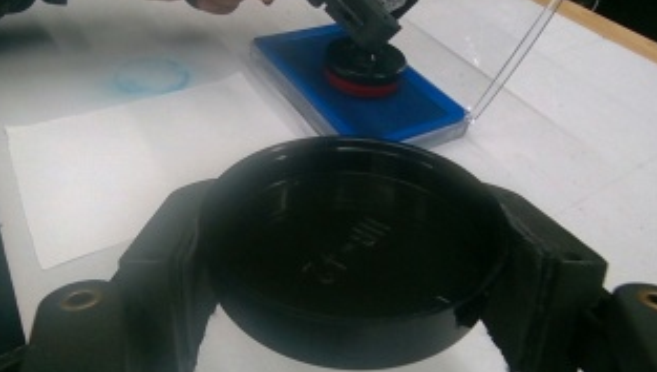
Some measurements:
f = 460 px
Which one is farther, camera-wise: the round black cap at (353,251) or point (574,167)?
point (574,167)
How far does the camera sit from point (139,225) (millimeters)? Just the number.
213
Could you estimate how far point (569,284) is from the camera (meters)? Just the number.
0.075
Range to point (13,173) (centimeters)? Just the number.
22.6
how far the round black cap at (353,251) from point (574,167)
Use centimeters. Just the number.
23.6
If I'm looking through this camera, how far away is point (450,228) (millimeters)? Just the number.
112
